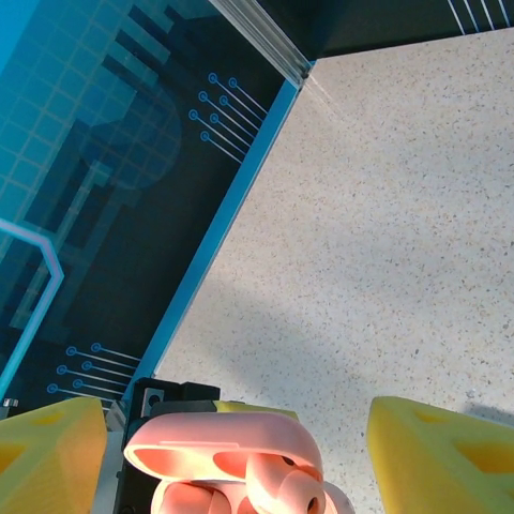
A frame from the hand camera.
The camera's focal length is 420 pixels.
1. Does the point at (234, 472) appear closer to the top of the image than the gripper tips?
No.
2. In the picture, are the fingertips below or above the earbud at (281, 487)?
In the picture, the fingertips are above the earbud at (281, 487).
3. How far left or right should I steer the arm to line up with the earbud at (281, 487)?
0.011m to the right or so.
